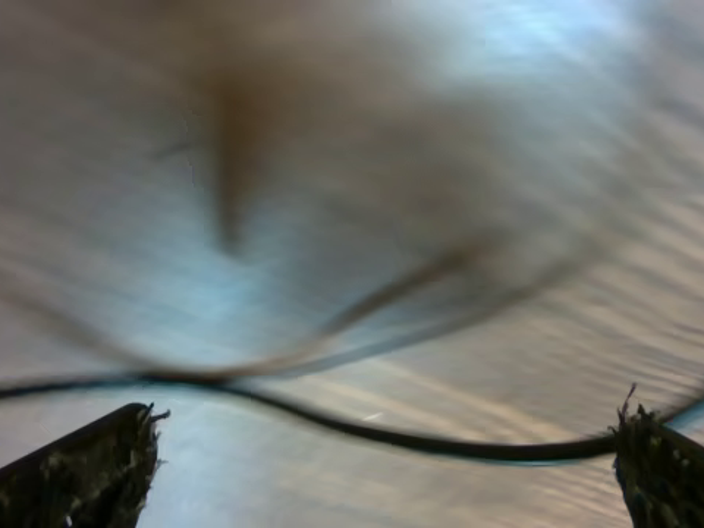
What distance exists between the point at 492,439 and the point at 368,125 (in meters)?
0.117

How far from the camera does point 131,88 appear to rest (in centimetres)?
10.0

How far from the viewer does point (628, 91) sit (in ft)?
0.322

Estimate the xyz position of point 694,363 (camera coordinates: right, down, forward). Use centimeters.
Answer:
(11.0, 3.2, 14.3)

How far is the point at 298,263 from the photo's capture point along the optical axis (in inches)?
4.82

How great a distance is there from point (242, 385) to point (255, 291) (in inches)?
1.40

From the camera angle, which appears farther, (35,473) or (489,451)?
(489,451)

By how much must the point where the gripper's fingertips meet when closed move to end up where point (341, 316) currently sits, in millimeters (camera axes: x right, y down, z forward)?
(-10, -20, 37)

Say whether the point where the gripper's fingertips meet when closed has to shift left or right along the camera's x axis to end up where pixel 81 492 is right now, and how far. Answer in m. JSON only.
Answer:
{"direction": "left", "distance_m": 0.049}

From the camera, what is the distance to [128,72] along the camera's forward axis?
98 millimetres

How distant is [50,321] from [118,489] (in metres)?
0.065

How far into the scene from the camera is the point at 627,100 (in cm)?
9.9

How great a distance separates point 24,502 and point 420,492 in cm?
14.3

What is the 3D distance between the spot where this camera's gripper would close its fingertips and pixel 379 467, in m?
0.084

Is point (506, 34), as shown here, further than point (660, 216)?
No

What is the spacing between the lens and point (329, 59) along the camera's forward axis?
96 mm

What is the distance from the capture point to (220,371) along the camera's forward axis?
0.143 metres

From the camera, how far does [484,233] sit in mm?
117

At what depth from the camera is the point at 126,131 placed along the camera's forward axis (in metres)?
0.104

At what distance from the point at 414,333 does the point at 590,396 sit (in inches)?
2.64

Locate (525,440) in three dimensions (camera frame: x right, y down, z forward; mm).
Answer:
(61, 62, 162)

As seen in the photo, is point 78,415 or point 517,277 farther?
point 78,415

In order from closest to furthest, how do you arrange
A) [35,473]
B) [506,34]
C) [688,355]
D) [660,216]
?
[35,473] < [506,34] < [660,216] < [688,355]

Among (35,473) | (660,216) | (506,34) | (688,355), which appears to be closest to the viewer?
(35,473)

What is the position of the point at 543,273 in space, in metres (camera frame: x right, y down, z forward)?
(0.051, 0.003, 0.124)

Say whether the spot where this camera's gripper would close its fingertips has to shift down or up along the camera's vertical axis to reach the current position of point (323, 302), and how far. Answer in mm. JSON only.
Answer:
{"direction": "up", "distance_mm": 23}

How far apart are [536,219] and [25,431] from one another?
166 millimetres
